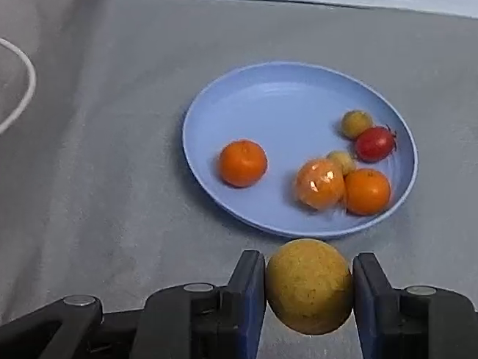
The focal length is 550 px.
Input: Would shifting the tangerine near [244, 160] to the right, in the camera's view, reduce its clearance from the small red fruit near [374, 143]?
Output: yes
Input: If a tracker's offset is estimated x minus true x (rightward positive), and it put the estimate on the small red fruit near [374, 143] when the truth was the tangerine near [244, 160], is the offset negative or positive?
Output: positive
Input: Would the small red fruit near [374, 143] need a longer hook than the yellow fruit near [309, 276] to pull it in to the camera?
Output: yes
